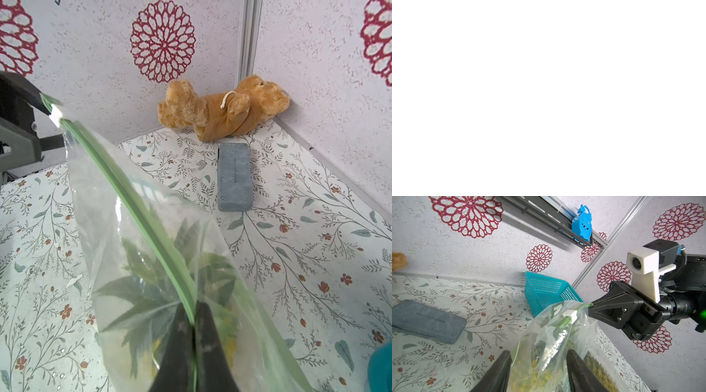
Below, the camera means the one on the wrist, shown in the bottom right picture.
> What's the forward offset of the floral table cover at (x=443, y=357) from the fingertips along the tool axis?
11.4cm
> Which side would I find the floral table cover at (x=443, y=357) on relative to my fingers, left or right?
Left
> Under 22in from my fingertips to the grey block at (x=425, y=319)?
Yes
